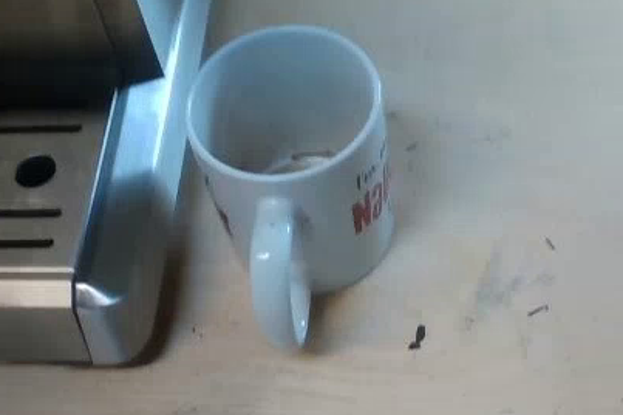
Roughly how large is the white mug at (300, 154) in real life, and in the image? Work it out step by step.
Actual size ≈ 12.0 cm
Endpoints: (255, 33), (350, 284)
Size in the image = sqrt((350 - 255)^2 + (284 - 33)^2) = 268 px
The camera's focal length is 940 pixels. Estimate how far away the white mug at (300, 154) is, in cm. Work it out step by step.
Distance from the camera = focal length * actual size / size in the image = 940 * 12.0 / 268 = 42.1 cm
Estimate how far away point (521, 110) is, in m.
0.489
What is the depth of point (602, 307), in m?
0.429
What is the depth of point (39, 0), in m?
0.419
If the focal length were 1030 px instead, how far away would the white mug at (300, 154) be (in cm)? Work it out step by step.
Distance from the camera = focal length * actual size / size in the image = 1030 * 12.0 / 268 = 46.1 cm
